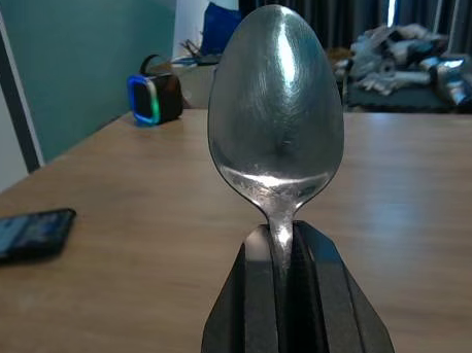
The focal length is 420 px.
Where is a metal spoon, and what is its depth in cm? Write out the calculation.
Location: (274, 111)
Endpoints: (214, 162), (339, 162)
Size in the image = 339 - 214 = 125 px
True size ~ 3.9 cm
Depth = focal length * true size / size in the image = 420 * 3.9 / 125 = 13.1 cm
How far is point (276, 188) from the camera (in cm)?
12.2
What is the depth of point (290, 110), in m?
0.121
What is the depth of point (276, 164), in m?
0.122
